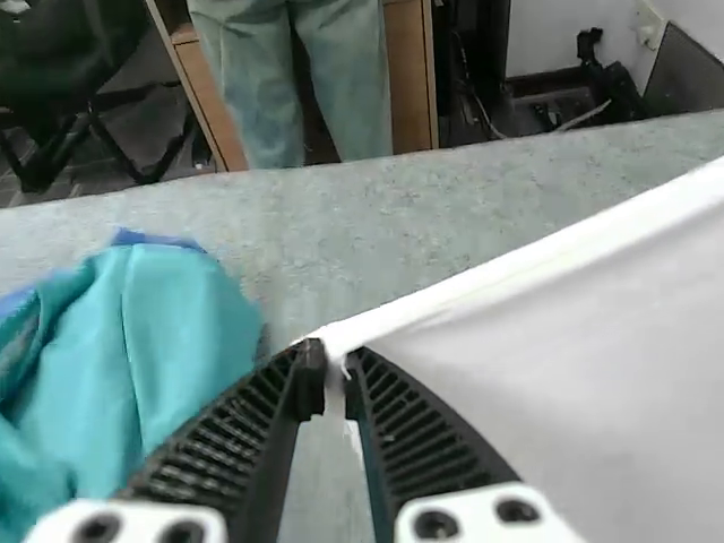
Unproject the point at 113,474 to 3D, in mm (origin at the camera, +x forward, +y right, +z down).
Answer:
(233, -106, 93)

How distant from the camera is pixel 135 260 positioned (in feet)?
0.94

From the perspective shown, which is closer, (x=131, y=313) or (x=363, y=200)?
(x=131, y=313)

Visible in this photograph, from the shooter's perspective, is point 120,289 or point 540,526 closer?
point 540,526

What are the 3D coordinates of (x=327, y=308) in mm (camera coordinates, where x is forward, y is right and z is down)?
(381, -16, 30)

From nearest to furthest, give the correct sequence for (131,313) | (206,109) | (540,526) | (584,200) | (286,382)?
(540,526) < (286,382) < (131,313) < (584,200) < (206,109)

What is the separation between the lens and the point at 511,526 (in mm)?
73

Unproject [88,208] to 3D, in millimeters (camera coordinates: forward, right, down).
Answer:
(518, -261, -60)

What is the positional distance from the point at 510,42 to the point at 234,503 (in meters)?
1.71

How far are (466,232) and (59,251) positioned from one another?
367 mm

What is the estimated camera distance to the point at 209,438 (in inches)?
3.63

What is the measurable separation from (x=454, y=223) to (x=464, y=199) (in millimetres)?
31

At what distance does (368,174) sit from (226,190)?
14.0 cm

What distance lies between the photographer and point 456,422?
96mm

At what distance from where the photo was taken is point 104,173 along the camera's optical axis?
1.82m

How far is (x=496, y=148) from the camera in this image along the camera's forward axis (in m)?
0.48

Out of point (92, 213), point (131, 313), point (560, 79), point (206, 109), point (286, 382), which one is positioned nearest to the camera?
point (286, 382)

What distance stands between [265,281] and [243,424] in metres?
0.32

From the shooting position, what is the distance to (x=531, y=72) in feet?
5.32

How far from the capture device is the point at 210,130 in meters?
1.30

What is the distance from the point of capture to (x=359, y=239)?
16.84 inches

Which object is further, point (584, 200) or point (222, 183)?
point (222, 183)

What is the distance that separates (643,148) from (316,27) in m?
0.65
